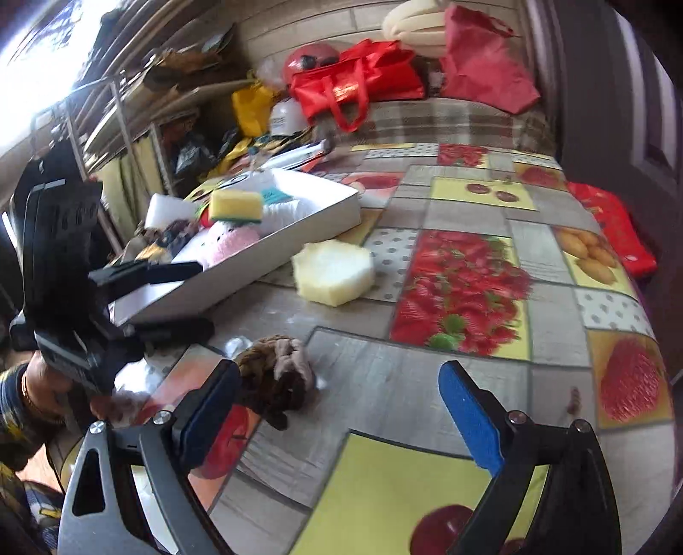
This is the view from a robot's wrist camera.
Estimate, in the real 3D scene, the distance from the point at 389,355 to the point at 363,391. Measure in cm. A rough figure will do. 3
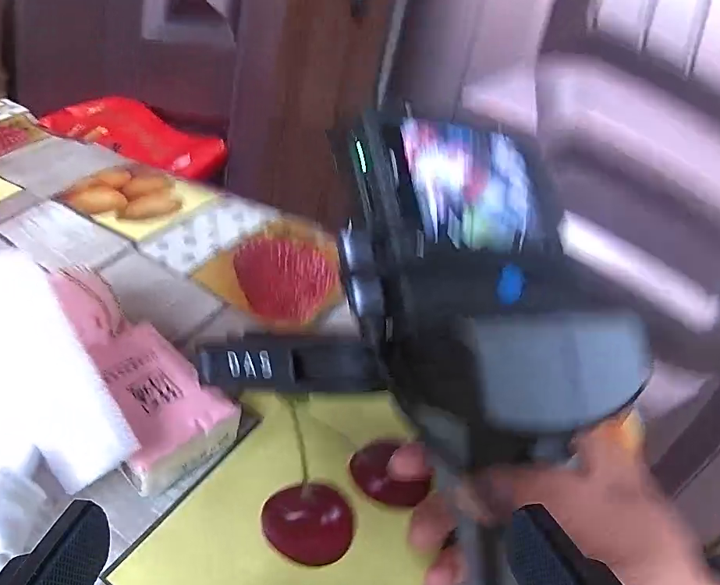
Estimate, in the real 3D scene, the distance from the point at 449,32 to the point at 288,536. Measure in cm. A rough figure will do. 53
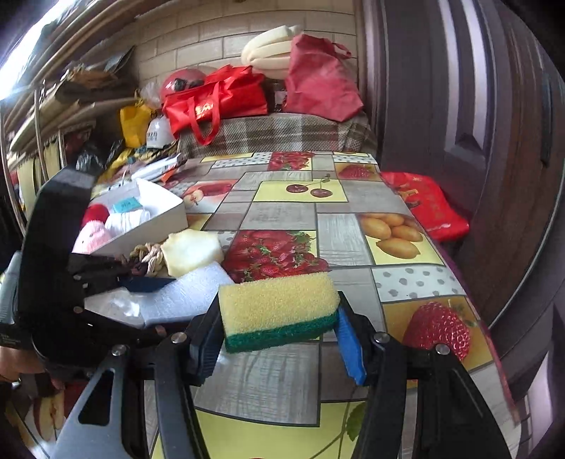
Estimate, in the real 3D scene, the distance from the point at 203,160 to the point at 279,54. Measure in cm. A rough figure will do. 49
